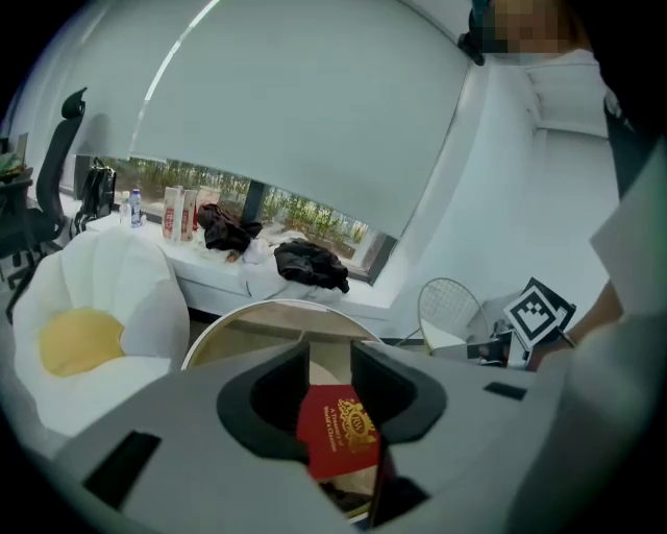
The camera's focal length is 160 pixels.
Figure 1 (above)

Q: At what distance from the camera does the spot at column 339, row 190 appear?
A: That's 76.0cm.
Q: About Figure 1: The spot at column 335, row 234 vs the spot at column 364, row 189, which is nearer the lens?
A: The closer one is the spot at column 364, row 189.
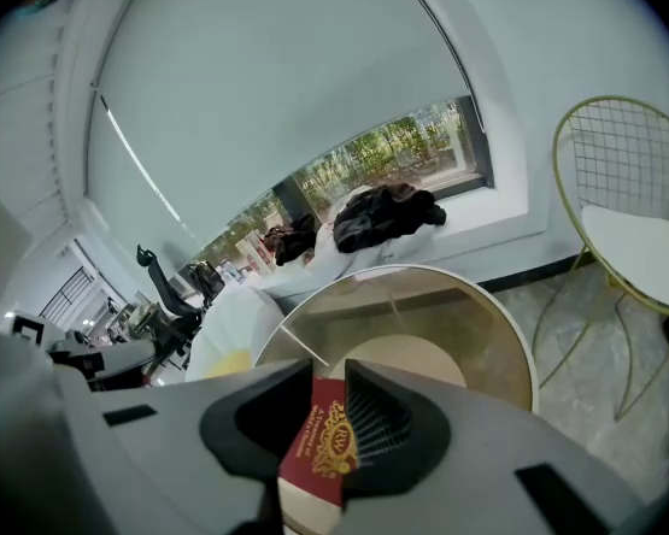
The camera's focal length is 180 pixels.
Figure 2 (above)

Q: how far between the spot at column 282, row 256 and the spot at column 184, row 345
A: They're about 146.0cm apart.
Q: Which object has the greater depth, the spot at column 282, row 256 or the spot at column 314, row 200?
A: The spot at column 314, row 200 is further.
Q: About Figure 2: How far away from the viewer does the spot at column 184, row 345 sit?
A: Around 130.6cm.
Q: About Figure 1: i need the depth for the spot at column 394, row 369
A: I'd estimate 6.7cm.
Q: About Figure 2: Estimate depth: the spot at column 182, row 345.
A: The depth is 126.1cm.
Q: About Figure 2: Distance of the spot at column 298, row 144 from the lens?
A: It's roughly 65.7cm from the lens.
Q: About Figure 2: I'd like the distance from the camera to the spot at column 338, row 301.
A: Somewhere near 56.6cm.
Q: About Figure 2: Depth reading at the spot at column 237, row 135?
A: Close to 65.8cm.
